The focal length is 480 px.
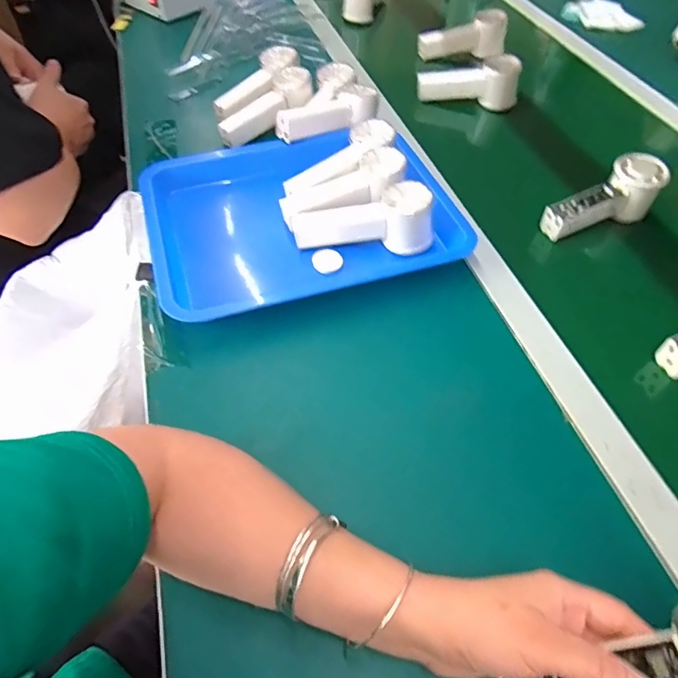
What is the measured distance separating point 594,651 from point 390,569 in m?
0.115

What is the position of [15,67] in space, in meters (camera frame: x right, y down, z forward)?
(-0.475, -0.398, 0.699)

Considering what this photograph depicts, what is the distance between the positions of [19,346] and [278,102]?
512 mm

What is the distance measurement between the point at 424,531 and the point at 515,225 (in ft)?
2.089

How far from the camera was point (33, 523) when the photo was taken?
19.7 centimetres

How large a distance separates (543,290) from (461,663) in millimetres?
488

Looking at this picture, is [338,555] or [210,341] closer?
[338,555]

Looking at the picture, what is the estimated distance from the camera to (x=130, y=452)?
0.296 m

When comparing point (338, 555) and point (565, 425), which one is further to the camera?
point (565, 425)

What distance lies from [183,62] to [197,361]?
554 millimetres

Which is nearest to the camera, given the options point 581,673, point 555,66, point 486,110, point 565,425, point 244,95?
point 581,673

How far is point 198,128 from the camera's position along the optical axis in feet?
2.369

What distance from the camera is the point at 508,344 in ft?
1.525

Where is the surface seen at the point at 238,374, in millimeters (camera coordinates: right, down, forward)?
(-97, 34, 462)

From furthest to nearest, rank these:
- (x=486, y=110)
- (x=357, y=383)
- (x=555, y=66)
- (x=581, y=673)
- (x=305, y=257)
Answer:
(x=555, y=66), (x=486, y=110), (x=305, y=257), (x=357, y=383), (x=581, y=673)

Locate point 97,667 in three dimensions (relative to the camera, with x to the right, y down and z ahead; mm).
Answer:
(-196, 267, 387)

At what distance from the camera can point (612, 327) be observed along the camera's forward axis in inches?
24.68

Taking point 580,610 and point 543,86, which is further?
point 543,86

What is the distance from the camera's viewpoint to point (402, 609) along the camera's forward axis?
27.3 centimetres

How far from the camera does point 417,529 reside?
1.426 feet

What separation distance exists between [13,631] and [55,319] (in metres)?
0.616

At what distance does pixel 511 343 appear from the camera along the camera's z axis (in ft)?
1.526

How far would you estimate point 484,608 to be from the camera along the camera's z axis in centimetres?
26.9
